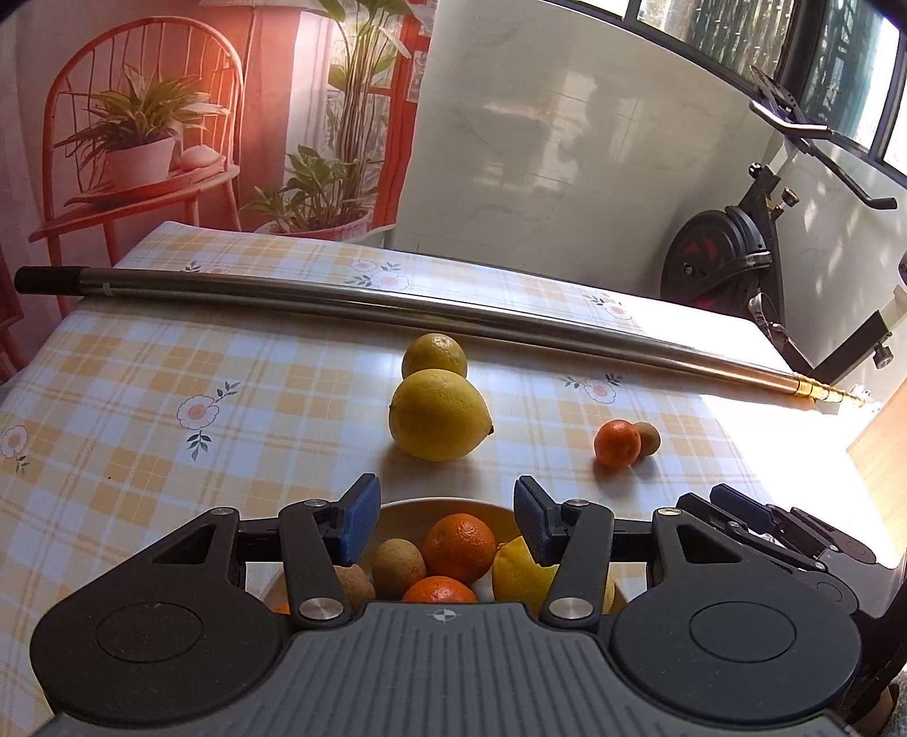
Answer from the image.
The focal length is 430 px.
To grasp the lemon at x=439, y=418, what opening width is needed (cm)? To fit around the lemon at x=439, y=418, the fingers should spread 5.6 centimetres.
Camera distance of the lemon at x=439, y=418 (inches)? The lemon at x=439, y=418 appears at a camera distance of 9.5 inches.
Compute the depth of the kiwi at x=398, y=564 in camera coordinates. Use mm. Relative to the camera, the kiwi at x=398, y=564 sits at a depth of 189 millimetres.
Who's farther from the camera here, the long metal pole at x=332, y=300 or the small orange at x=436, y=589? Of the long metal pole at x=332, y=300 and the small orange at x=436, y=589, the more distant from the viewpoint is the long metal pole.
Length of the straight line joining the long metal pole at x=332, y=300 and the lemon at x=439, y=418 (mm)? The actual distance between the long metal pole at x=332, y=300 and the lemon at x=439, y=418 is close to 162 millimetres.
